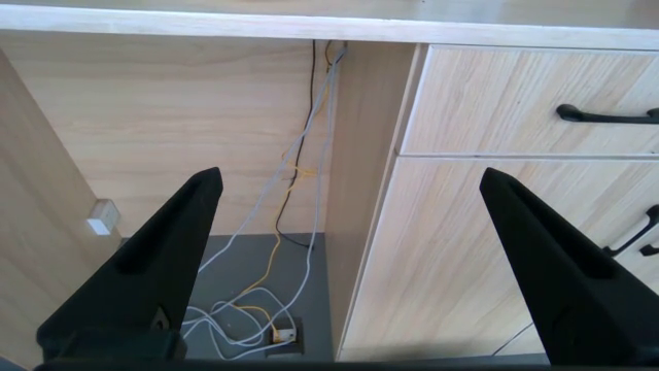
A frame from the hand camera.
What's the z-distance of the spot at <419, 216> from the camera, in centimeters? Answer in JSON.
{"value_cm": 46.6}

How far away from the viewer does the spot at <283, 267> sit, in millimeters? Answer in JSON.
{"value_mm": 1083}

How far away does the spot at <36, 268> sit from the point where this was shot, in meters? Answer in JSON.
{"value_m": 0.749}

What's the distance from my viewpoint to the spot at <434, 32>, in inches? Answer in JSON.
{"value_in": 11.0}

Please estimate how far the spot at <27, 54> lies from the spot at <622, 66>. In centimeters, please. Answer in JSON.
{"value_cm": 96.5}

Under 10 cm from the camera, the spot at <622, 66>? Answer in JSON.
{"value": false}

